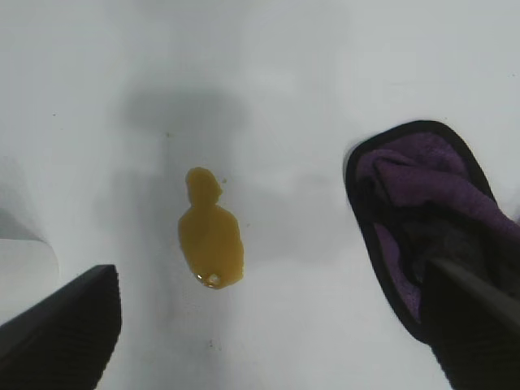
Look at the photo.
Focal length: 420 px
the stain at pixel x=212, y=247 grasp width	4.4 cm
the stain at pixel x=212, y=247 real-world length	8.7 cm
the stain at pixel x=212, y=247 depth (from camera)	28.9 cm
